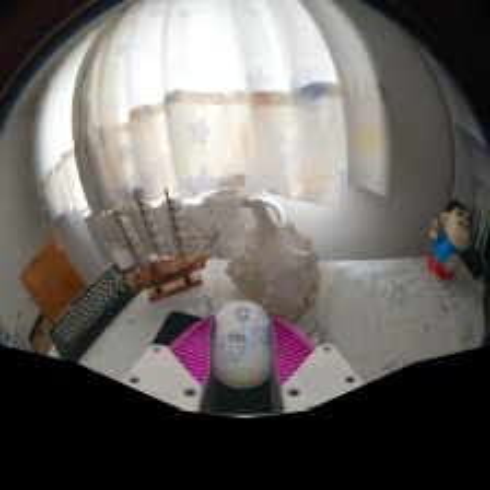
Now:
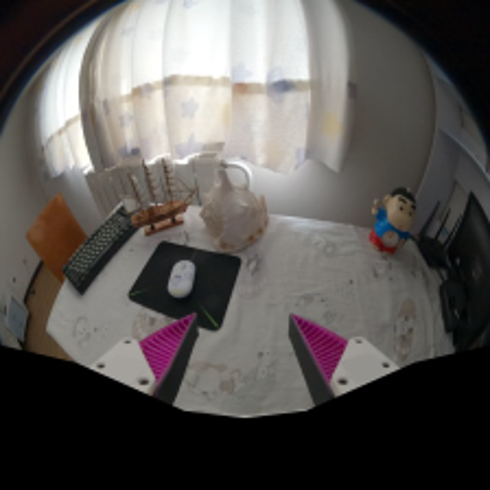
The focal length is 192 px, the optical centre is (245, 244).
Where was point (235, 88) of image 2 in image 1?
[254, 99]
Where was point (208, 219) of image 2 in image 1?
[241, 279]
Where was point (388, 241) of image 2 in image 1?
[449, 266]
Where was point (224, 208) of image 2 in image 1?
[266, 261]
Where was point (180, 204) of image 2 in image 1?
[196, 257]
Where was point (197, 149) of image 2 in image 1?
[212, 186]
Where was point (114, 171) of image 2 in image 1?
[114, 216]
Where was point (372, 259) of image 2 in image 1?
[438, 292]
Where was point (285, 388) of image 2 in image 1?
out of view
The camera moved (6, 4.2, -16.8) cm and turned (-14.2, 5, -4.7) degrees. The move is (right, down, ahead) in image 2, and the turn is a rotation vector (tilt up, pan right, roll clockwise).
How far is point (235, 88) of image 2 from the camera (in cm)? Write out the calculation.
Match in image 1: (254, 99)
Lens distortion: too large to triangulate
Depth ≈ 45.2 cm
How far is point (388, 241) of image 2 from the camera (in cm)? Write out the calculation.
Match in image 1: (449, 266)
Lens distortion: too large to triangulate
Depth ≈ 48.8 cm
